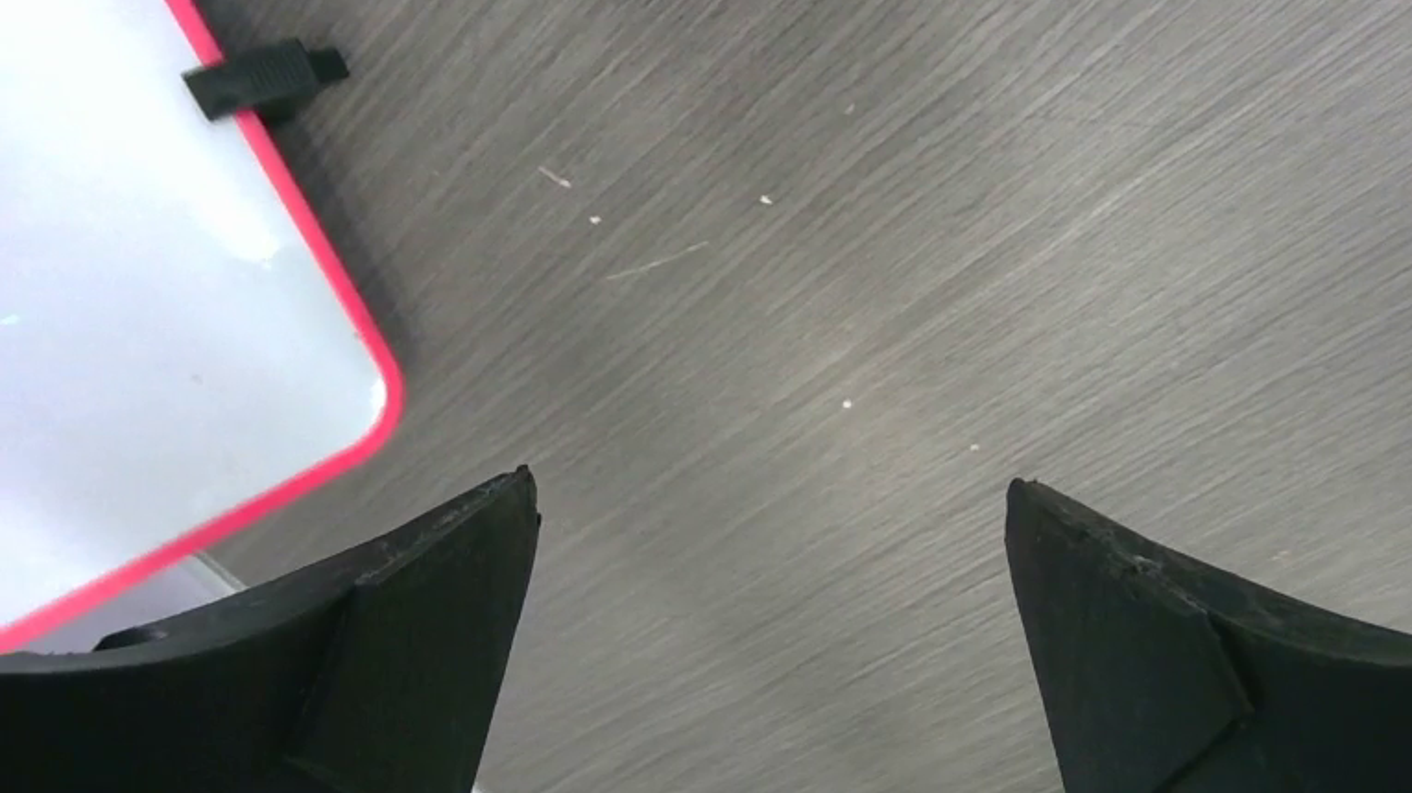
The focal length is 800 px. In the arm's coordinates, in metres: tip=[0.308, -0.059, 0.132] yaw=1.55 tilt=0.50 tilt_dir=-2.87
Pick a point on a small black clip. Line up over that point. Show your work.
Small black clip: pixel (268, 78)
Spot straight below the gripper: (830, 310)
Error right in the image ≈ -0.154 m
Error up in the image ≈ 0.071 m
Image right, in the arm's axes = (cos(yaw), sin(yaw)) = (cos(1.55), sin(1.55)) = (0.021, 1.000)
Image up, in the arm's axes = (-sin(yaw), cos(yaw)) = (-1.000, 0.021)
Move = error right × image right + error up × image up = -0.154 × (0.021, 1.000) + 0.071 × (-1.000, 0.021) = (-0.074, -0.153) m
Goal = tip + move = (0.308, -0.059) + (-0.074, -0.153) = (0.234, -0.212) m
Length of the move = √((-0.074)² + (-0.153)²) = 0.170 m
Already lined up (within 0.02 m)? 0.170 ≥ 0.02, so no
